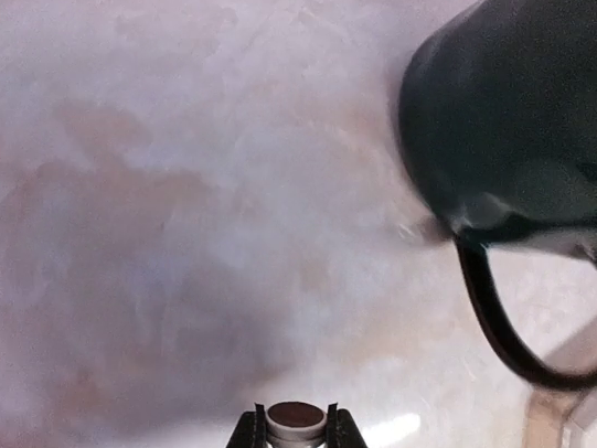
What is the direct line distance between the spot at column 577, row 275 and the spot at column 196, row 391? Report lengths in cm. 18.1 centimetres
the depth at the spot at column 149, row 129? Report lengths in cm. 9.7 centimetres
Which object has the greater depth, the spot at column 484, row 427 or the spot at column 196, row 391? the spot at column 484, row 427
